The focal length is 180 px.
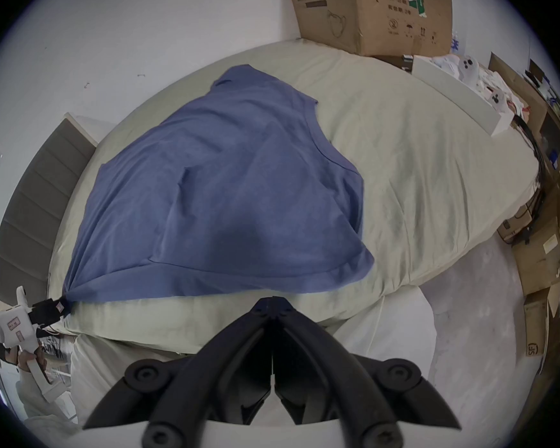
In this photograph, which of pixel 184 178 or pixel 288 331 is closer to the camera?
pixel 288 331

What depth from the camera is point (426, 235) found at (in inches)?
5.76

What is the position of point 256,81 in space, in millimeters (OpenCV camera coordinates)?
(-51, -330, 337)

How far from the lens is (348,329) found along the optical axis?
0.448ft

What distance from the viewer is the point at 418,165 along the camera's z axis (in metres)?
0.180

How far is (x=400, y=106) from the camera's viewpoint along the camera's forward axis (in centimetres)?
23.8

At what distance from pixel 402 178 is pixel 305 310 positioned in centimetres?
17.8

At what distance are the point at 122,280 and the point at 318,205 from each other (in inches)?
11.13

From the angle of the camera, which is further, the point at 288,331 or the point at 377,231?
the point at 377,231

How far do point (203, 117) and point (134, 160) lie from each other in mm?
209

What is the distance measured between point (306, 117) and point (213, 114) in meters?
0.196

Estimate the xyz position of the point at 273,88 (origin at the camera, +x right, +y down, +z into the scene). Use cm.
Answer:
(-0.9, -28.6, 31.7)

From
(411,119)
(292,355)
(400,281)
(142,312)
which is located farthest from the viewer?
(411,119)

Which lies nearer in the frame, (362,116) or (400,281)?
(400,281)

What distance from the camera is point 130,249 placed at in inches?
8.21

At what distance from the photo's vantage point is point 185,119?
1.119ft

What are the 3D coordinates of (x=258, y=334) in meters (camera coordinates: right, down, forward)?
(-0.009, 0.050, 0.073)

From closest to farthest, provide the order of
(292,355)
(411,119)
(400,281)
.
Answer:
1. (292,355)
2. (400,281)
3. (411,119)

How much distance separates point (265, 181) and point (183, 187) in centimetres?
12.1

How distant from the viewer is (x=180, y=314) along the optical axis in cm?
16.3

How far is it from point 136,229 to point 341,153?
1.010 ft

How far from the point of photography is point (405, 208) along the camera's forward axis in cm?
16.3

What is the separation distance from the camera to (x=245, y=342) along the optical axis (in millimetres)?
64
